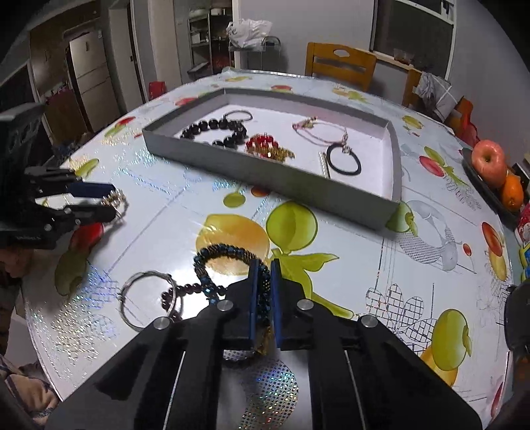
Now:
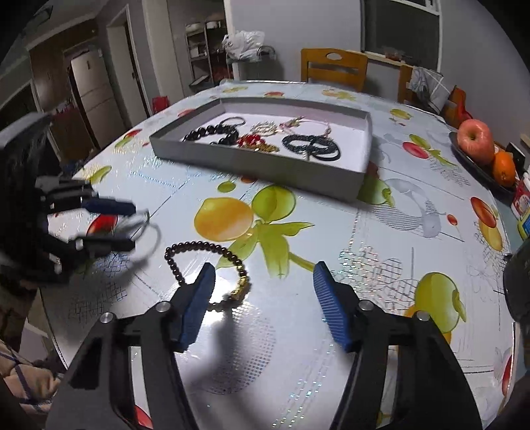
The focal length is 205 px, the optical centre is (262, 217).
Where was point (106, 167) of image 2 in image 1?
[93, 161]
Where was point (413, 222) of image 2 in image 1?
[434, 253]
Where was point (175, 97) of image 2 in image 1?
[173, 83]
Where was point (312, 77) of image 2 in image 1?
[317, 72]
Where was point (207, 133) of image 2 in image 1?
[209, 127]
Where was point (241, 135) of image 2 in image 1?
[250, 134]
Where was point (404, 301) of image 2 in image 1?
[423, 342]
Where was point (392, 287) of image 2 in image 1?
[413, 328]
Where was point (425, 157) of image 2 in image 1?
[440, 175]
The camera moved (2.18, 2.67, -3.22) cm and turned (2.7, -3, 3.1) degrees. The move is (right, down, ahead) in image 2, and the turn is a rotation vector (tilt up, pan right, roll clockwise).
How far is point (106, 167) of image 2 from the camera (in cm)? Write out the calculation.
In image 1: (93, 161)
Lens distortion: too large to triangulate
Estimated depth: about 29.6 cm
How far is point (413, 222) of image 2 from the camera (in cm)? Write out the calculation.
In image 1: (434, 253)
Lens distortion: too large to triangulate
Estimated depth: about 16.1 cm
